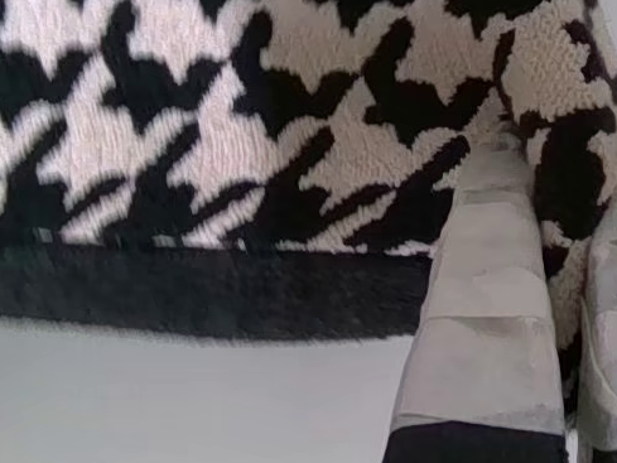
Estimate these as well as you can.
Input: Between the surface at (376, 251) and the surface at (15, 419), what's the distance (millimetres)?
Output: about 100 mm
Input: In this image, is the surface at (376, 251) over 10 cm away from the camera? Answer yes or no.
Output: yes
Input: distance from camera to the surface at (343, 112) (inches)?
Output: about 7.1 in
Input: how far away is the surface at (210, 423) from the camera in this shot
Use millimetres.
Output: about 204 mm
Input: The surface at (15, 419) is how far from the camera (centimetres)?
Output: about 21.7 cm
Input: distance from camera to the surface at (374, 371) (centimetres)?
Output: about 19.8 cm
